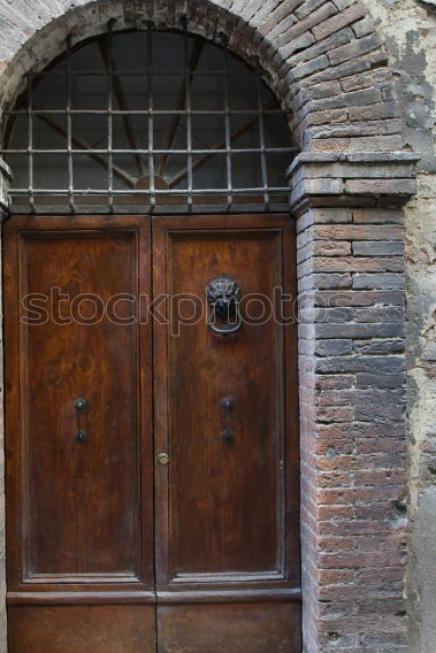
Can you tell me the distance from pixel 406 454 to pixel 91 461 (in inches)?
58.8

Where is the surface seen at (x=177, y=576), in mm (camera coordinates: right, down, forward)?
(-204, 1237, 3480)

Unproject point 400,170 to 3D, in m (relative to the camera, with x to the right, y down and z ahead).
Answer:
(0.81, -0.70, 3.18)

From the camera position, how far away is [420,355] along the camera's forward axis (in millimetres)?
3313

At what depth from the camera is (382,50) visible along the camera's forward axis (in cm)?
320

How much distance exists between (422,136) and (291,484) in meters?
1.77

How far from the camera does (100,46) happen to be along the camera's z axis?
343 centimetres

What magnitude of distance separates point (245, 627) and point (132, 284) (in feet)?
5.84

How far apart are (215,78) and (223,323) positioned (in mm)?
1244

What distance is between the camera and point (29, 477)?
3399mm

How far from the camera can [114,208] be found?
3.38 meters

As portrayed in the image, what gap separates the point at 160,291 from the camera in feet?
11.3

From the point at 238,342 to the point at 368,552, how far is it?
1.13 meters

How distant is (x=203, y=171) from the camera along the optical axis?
3.52 meters

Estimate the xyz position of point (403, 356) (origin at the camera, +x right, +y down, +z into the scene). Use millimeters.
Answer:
(826, 135, 3226)

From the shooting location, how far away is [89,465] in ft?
11.3

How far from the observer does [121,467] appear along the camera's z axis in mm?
3450

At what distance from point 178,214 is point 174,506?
1450 millimetres
